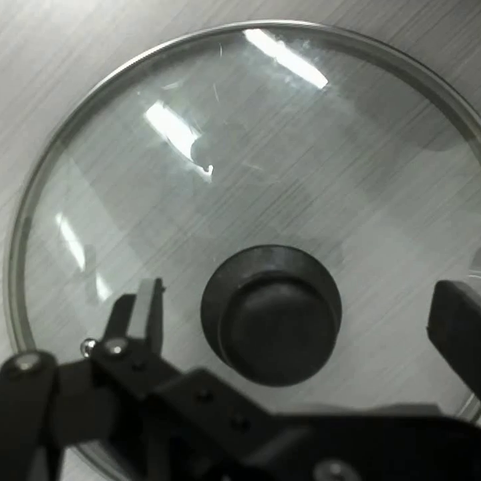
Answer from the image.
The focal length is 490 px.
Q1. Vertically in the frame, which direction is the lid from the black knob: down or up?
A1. up

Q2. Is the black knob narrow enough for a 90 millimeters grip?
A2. yes

